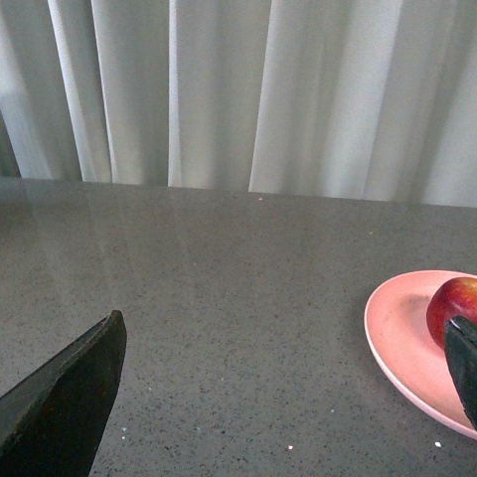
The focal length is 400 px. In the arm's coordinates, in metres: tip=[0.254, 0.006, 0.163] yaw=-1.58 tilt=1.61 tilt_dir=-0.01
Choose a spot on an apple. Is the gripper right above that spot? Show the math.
Apple: pixel (471, 307)
Where the gripper would land: below the picture
Offset right in the picture: about 0.211 m
Offset up in the picture: about 0.223 m
Picture right, in the arm's axes = (cos(yaw), sin(yaw)) = (cos(-1.58), sin(-1.58)) = (-0.009, -1.000)
Picture up, in the arm's axes = (-sin(yaw), cos(yaw)) = (1.000, -0.009)
Move = offset right * picture right + offset up * picture up = 0.211 * (-0.009, -1.000) + 0.223 * (1.000, -0.009) = (0.221, -0.213) m
Goal = tip + move = (0.254, 0.006) + (0.221, -0.213) = (0.475, -0.207) m
Length of the move = sqrt(0.221^2 + (-0.213)^2) = 0.307 m
Lined up (within 0.02 m)? 0.307 >= 0.02, so no
